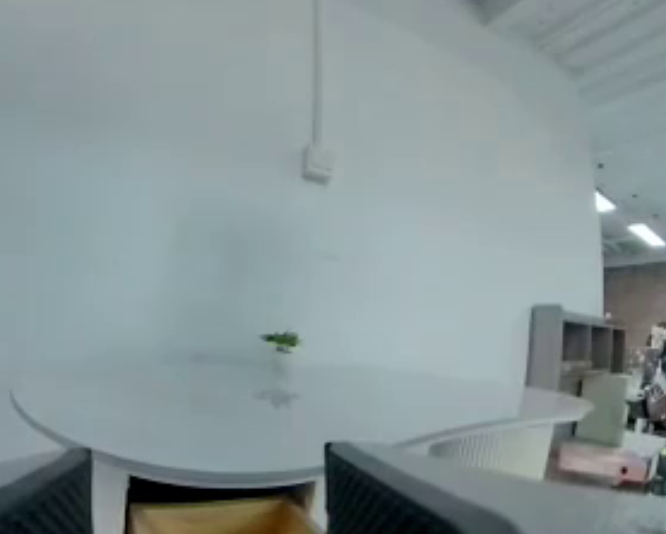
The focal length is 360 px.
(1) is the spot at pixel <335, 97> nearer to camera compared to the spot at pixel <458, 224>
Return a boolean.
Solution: True
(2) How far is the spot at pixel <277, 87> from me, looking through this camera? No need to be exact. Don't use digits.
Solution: One hundred two centimetres
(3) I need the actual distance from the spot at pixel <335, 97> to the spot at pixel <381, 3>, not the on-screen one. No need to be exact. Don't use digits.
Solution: Fifty-eight centimetres
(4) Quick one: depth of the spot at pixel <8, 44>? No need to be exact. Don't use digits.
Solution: Sixty centimetres
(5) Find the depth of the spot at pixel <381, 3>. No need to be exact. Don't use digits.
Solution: One hundred thirty-two centimetres
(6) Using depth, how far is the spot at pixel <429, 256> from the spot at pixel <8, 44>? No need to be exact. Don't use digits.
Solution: One hundred forty-two centimetres
